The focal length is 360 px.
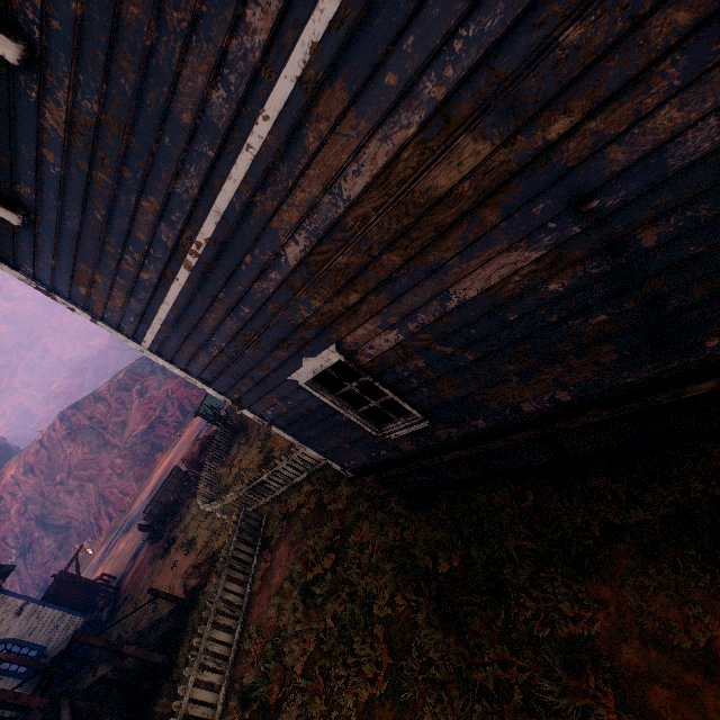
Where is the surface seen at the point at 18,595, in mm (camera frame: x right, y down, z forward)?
(-15783, 10894, 16641)

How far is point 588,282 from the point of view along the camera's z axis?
285cm

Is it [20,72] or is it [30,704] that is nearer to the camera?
[20,72]

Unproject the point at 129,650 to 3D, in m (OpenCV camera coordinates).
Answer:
(-6.07, 7.67, 9.50)

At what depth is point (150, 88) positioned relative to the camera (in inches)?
101

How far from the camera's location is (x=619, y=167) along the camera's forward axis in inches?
88.0

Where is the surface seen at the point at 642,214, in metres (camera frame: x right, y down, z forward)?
(1.89, -0.97, 2.40)

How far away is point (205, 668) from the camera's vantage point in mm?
8617

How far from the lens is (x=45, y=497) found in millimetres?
47719

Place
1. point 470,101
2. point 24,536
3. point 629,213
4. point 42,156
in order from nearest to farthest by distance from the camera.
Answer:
point 470,101 → point 629,213 → point 42,156 → point 24,536

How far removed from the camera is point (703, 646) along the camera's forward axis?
10.3 ft

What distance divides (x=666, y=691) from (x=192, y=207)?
6014mm

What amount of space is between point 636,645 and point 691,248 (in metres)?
3.67

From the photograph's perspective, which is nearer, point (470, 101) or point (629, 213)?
point (470, 101)

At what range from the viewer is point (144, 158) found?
117 inches

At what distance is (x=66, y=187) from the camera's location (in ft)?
11.1

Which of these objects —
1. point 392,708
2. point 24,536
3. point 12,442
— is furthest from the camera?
point 12,442

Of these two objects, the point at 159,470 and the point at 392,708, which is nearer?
the point at 392,708

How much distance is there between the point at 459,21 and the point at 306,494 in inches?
383

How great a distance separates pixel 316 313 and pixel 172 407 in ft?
156

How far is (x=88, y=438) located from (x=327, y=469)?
1943 inches

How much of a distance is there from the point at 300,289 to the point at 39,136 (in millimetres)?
2503

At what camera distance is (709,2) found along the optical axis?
1.69m
